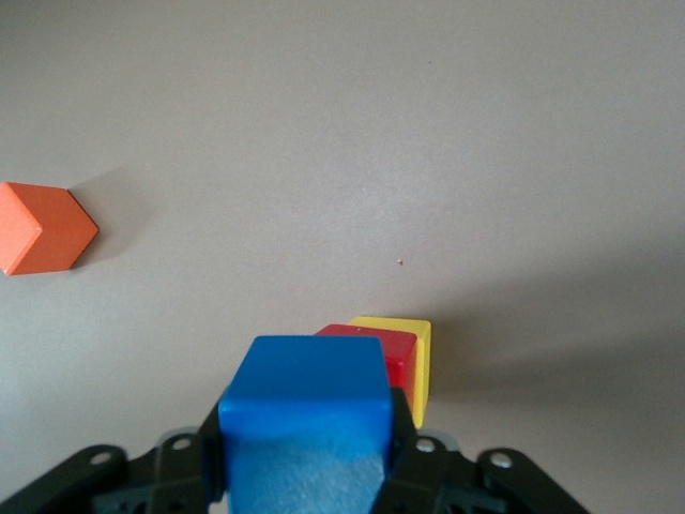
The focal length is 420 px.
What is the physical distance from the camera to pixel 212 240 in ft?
1.004

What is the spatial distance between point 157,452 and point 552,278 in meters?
0.221

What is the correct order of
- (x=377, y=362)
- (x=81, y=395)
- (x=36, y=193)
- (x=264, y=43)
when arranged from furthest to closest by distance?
(x=81, y=395) > (x=36, y=193) > (x=264, y=43) > (x=377, y=362)

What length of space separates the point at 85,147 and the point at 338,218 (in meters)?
0.226

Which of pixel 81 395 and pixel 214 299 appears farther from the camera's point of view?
pixel 81 395

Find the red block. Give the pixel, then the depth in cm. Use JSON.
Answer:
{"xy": [400, 348], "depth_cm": 18.7}

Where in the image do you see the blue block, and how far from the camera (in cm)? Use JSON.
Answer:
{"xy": [305, 411], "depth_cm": 12.1}

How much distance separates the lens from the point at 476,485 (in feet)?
0.345

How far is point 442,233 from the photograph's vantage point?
0.259 meters

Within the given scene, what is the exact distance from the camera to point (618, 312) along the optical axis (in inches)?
9.20

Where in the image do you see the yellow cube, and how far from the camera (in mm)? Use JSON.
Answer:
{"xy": [423, 362], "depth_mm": 221}

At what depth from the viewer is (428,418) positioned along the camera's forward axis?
26.7cm

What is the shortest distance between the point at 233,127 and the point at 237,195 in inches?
1.90

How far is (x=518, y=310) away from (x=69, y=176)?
361 mm

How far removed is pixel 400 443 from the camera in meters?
0.121

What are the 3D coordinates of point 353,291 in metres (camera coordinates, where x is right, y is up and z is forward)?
(0.006, -0.022, 0.277)

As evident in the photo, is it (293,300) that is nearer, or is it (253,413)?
(253,413)

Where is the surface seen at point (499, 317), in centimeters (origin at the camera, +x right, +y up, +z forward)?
(9.4, -3.6, 25.2)

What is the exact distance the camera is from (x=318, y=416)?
12.1cm

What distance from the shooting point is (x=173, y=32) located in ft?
1.007
